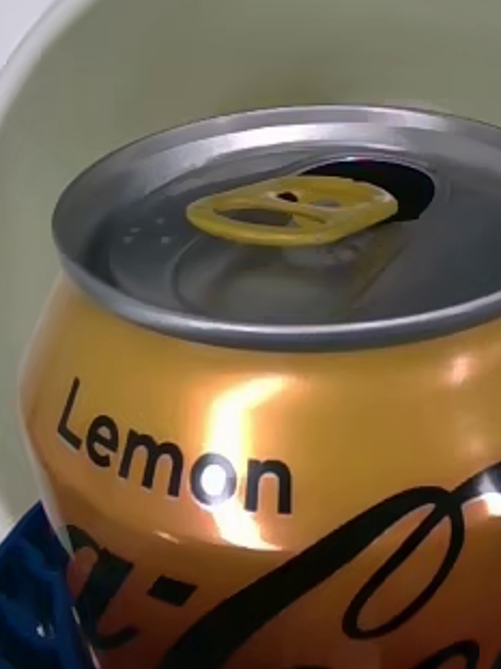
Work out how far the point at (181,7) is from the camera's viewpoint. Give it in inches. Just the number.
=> 8.2
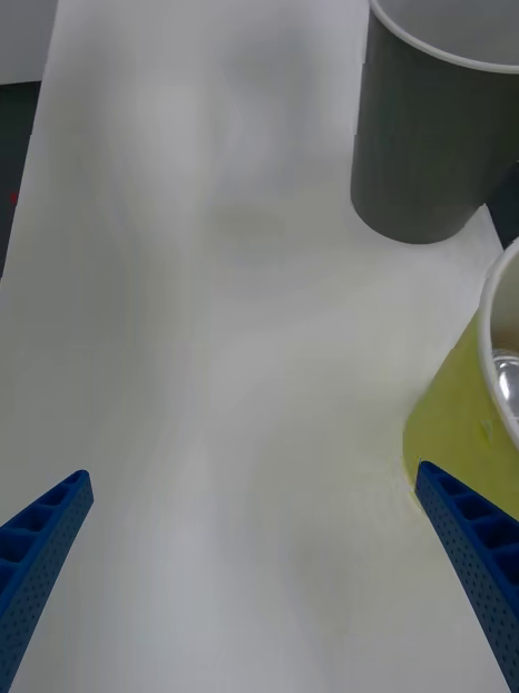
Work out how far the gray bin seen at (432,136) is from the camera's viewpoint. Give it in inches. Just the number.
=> 15.7
